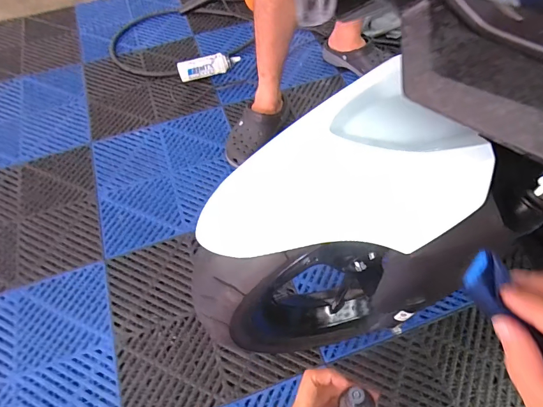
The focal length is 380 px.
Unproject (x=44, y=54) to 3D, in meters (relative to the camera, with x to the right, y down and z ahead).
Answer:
(-0.757, -0.497, 1.282)

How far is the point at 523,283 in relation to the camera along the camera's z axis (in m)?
0.238

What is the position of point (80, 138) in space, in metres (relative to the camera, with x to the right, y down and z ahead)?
(-0.543, -0.186, 1.089)

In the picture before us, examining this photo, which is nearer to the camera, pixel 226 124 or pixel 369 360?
pixel 369 360

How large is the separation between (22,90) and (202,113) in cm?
57.6

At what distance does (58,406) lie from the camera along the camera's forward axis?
28.97 inches

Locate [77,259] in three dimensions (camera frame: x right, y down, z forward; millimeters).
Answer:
(-451, 132, 893)

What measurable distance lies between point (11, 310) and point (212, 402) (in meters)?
0.493

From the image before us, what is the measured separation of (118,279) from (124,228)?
0.434 feet

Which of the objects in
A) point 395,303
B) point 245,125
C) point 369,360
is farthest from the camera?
point 245,125

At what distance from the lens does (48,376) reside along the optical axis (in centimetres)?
76.0

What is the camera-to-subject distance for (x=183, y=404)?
0.718m

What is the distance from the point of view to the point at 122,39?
4.278 ft

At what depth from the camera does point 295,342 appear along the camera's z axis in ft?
2.205

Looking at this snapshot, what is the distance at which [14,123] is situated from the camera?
1.134m

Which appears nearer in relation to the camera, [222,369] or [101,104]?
[222,369]

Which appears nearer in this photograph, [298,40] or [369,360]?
[369,360]

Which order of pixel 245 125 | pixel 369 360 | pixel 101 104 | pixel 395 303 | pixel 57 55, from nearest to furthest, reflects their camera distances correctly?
1. pixel 395 303
2. pixel 369 360
3. pixel 245 125
4. pixel 101 104
5. pixel 57 55

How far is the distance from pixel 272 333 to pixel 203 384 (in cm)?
24.4

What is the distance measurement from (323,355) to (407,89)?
2.099 ft

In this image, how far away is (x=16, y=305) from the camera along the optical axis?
2.762 ft

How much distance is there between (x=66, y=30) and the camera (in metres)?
1.347

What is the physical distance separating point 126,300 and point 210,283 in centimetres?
48.2
